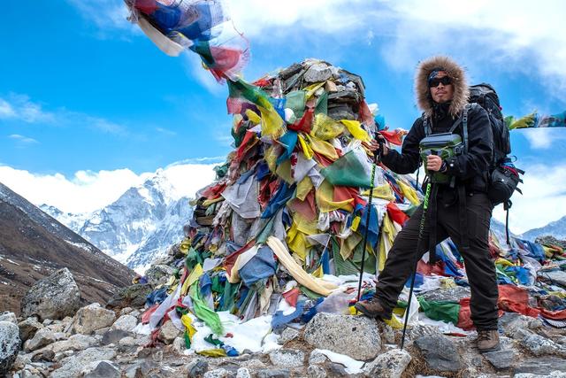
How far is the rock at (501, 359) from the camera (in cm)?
453.5
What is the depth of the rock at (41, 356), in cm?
688.1
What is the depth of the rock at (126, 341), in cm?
733.2
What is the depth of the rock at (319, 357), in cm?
486.3
